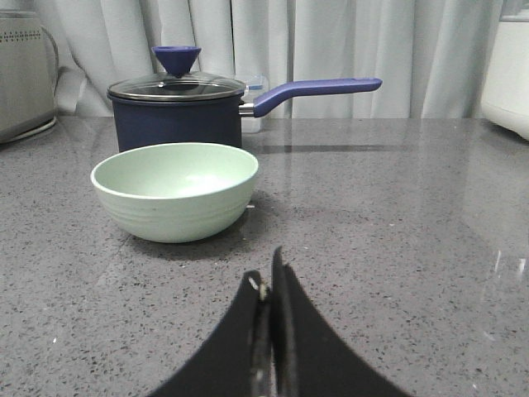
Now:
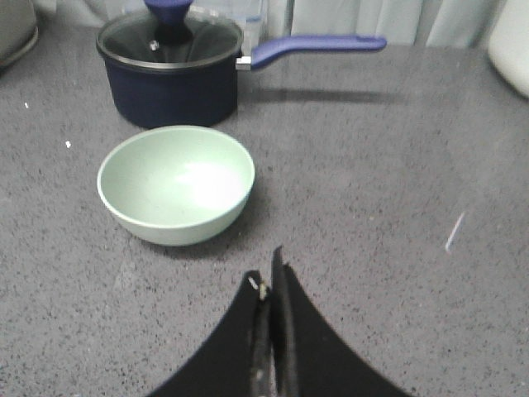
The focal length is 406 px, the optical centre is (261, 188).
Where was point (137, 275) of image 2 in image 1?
[125, 273]
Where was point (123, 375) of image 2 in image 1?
[94, 363]
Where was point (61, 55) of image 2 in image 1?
[74, 133]
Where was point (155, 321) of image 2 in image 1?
[142, 312]
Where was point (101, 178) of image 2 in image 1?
[95, 173]
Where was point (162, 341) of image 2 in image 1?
[148, 329]
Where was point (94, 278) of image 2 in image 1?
[75, 277]
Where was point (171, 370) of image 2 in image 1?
[158, 358]
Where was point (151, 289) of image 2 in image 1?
[140, 284]
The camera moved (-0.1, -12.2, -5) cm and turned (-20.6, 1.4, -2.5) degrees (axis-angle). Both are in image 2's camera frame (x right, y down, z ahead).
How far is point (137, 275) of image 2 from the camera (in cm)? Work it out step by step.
Same point in image 1: (125, 273)
Lens distortion: small
With the camera's turn undone = (125, 273) rotated by (20.6, -1.4, 2.5) degrees = (114, 119)
Parallax in y = 119 - 275 = -156 px
Pixels from centre = 119 - 188 = -69 px
Depth = (focal length * move down - pixels from centre * move ahead) / parallax = (406 * (-12.2) - (-69) * (-5)) / (-156) = (-4953.2 - 345) / (-156) = -5298.2 / (-156) = 34.0 cm
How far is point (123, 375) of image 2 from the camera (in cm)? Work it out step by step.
Same point in image 1: (94, 363)
Lens distortion: small
With the camera's turn undone = (94, 363) rotated by (20.6, -1.4, 2.5) degrees = (92, 201)
Parallax in y = 201 - 375 = -174 px
Pixels from centre = 201 - 188 = 13 px
Depth = (focal length * move down - pixels from centre * move ahead) / parallax = (406 * (-12.2) - 13 * (-5)) / (-174) = (-4953.2 - (-65)) / (-174) = -4888.2 / (-174) = 28.1 cm
